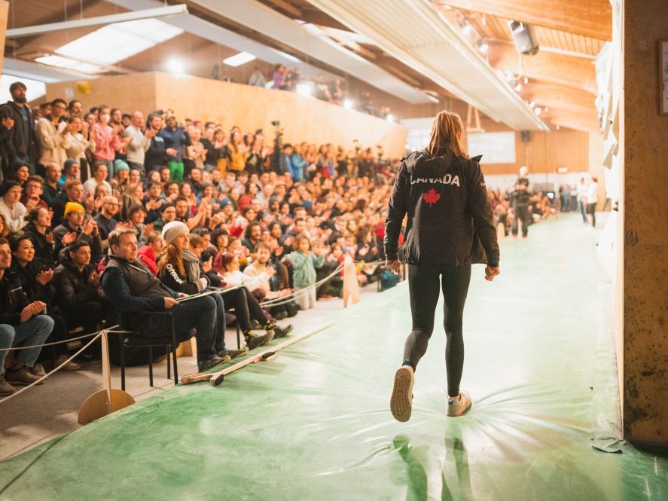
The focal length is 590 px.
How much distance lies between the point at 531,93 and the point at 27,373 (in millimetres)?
15407

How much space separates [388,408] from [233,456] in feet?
2.83

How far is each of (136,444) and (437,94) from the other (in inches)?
856

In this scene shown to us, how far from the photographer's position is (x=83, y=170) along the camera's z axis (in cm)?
684

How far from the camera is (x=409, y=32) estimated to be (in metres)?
7.69

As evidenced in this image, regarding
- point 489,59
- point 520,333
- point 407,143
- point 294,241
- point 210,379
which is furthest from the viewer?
point 407,143

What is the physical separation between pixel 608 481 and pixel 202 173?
6755 mm

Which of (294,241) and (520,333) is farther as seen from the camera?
(294,241)

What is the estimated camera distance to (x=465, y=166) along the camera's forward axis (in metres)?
2.74

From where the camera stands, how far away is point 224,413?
3.04 m

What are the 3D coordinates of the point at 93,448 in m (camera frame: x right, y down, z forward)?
(-1.07, 0.89, 2.67)

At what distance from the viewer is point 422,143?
22.6 m

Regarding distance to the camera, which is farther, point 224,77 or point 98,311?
point 224,77

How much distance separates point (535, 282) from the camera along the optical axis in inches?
275

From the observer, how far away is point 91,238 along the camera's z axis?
5329 mm

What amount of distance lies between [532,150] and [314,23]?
15.8 m

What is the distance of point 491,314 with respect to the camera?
531cm

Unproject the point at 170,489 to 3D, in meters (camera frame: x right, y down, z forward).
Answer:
(-0.62, 0.91, 2.26)

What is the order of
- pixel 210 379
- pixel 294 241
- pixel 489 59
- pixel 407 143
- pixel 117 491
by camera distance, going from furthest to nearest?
pixel 407 143 > pixel 489 59 > pixel 294 241 > pixel 210 379 > pixel 117 491

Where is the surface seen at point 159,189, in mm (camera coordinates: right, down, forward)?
(-1979, -691, 6741)

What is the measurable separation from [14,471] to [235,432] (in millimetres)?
916

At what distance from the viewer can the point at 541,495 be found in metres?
2.13

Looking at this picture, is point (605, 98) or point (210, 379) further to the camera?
point (605, 98)
